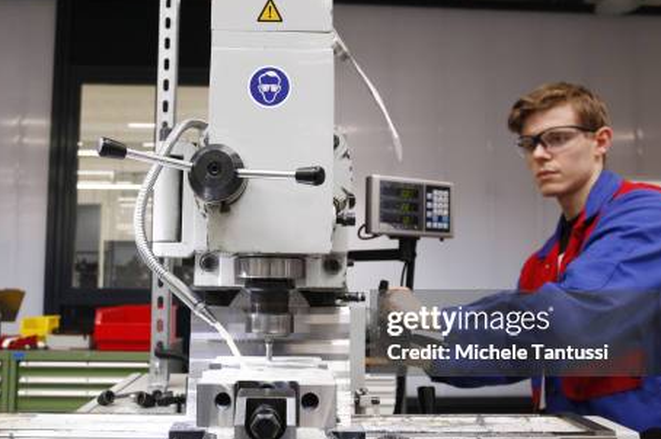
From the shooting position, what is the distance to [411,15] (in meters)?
3.44

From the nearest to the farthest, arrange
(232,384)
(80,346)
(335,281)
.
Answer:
(232,384) < (335,281) < (80,346)

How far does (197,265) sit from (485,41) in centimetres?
314

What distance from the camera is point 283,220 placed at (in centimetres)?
68

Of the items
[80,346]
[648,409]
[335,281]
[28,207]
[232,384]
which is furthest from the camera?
[28,207]

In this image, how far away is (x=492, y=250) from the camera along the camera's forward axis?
3.44m

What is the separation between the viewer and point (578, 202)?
126 cm

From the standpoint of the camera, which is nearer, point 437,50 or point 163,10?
point 163,10

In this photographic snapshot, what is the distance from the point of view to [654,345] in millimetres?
1187

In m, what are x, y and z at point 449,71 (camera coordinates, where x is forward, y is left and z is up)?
(3.45, -0.70, 0.88)

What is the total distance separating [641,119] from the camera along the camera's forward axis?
11.9ft

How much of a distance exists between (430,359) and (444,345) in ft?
0.17

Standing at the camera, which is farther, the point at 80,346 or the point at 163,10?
the point at 80,346

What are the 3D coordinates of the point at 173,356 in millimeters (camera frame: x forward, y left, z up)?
(1196, 340, -299)

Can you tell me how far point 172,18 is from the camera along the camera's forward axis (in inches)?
42.7

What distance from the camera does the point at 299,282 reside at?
0.78m

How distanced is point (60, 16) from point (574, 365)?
10.6 ft

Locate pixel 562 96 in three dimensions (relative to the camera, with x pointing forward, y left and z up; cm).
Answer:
(121, -48, 25)

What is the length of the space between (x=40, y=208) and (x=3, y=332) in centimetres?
71

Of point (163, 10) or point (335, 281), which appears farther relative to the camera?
point (163, 10)

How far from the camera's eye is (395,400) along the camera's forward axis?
1.45m

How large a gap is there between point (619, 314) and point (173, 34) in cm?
101

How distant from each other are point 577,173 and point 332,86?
719 mm
